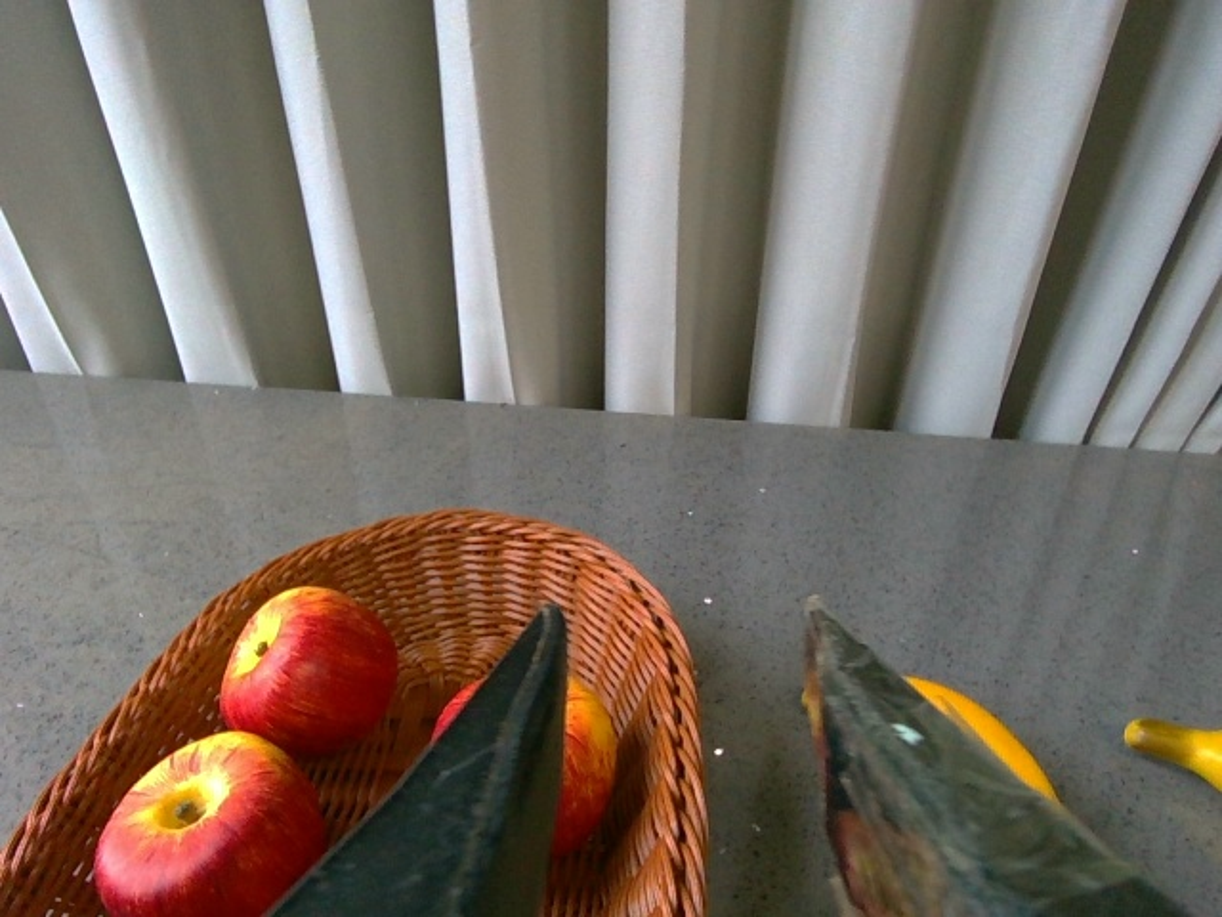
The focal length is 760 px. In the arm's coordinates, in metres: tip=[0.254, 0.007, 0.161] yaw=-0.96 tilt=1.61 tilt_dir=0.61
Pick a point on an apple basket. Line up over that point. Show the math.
Apple basket: pixel (659, 652)
Where the gripper would land: below the image
Offset right in the image ≈ 0.020 m
Offset up in the image ≈ 0.179 m
Image right, in the arm's axes = (cos(yaw), sin(yaw)) = (cos(-0.96), sin(-0.96)) = (0.574, -0.819)
Image up, in the arm's axes = (-sin(yaw), cos(yaw)) = (0.819, 0.574)
Move = offset right × image right + offset up × image up = 0.020 × (0.574, -0.819) + 0.179 × (0.819, 0.574) = (0.158, 0.086) m
Target = tip + move = (0.254, 0.007) + (0.158, 0.086) = (0.412, 0.093) m
Distance to move = √(0.158² + 0.086²) = 0.180 m
Lined up before moving (within 0.02 m)? 0.180 ≥ 0.02, so no
